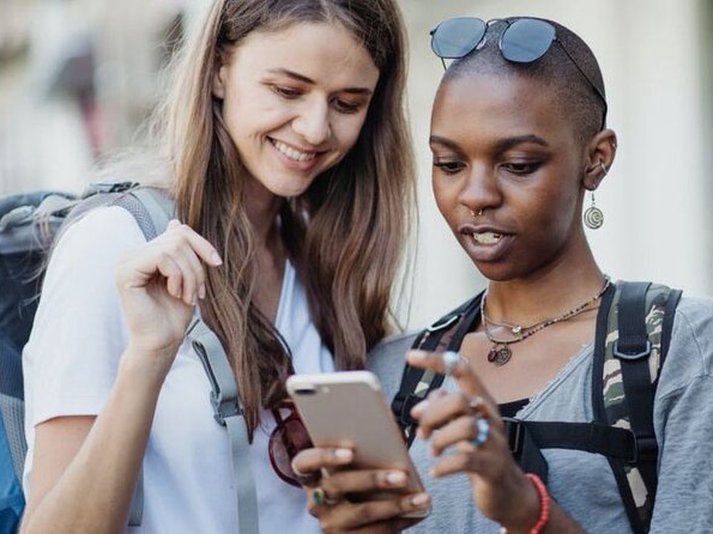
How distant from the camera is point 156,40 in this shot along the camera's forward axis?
13.7 metres

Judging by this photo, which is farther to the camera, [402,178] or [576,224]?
[402,178]

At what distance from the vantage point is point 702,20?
6.39 m

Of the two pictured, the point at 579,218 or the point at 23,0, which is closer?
the point at 579,218

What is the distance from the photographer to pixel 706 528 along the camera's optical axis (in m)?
2.68

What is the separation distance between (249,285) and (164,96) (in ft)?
2.80

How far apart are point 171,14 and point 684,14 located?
6.58m

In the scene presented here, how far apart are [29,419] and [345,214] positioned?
101 centimetres

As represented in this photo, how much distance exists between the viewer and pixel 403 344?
140 inches

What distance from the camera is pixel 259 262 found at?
12.1ft

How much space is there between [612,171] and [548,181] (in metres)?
3.76

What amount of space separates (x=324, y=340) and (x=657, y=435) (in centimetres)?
112

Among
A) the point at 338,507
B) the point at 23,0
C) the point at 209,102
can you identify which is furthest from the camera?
the point at 23,0

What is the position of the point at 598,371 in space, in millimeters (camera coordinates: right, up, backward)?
(477, -207, -2878)

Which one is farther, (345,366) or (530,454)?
(345,366)

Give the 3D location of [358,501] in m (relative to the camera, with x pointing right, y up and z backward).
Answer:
(0.00, -0.44, -2.75)

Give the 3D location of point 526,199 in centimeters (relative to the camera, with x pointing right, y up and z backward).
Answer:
(35, 14, -300)

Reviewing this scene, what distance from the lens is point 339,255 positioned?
376cm

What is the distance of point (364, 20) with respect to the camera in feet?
11.7

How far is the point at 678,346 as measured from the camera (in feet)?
9.22

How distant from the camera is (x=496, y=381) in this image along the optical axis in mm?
3137

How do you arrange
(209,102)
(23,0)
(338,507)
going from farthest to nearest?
(23,0)
(209,102)
(338,507)

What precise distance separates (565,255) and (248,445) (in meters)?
0.82
